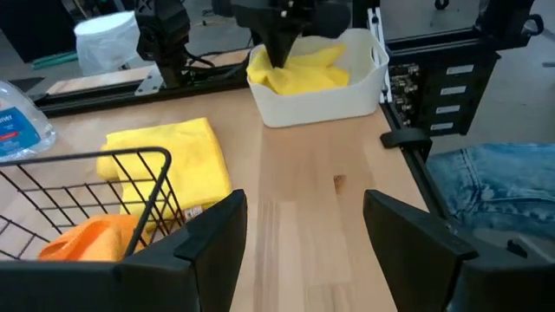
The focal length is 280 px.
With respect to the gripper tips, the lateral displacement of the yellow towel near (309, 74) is 0.030 meters to the right.
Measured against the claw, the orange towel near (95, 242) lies left.
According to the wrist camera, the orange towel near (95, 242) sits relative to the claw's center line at 0.095 meters down.
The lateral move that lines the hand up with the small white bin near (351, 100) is 0.092 meters to the right.
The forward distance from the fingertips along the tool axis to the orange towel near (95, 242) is 0.105 meters.
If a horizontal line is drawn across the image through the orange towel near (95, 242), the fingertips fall above it.
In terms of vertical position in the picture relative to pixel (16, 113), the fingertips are further down.
